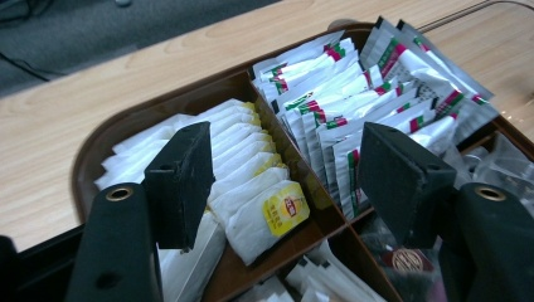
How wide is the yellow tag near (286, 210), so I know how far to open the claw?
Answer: 31 mm
